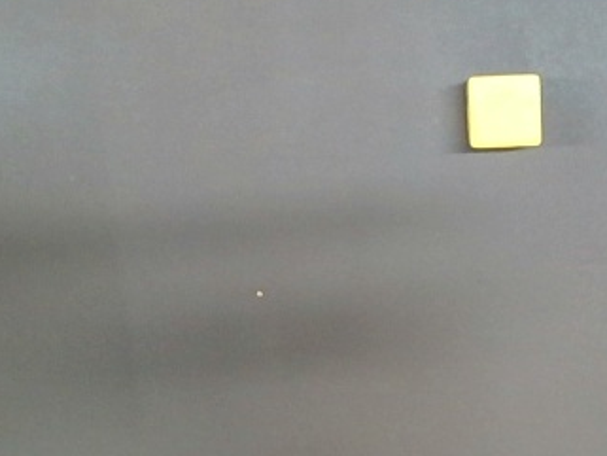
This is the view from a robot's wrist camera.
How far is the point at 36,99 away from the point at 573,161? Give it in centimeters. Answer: I get 41.7 cm.
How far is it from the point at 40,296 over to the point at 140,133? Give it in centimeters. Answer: Best guess: 15.9 cm.
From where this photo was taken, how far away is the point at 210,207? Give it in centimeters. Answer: Depth: 58.9 cm.
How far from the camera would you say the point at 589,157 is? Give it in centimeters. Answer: Approximately 52.6 cm.
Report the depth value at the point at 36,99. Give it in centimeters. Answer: 60.3 cm or so.
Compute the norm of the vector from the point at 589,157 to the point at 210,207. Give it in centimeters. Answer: The distance is about 29.4 cm.
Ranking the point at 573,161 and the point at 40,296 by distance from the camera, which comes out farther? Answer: The point at 40,296 is farther.
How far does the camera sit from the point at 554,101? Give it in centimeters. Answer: It's 52.5 cm away.
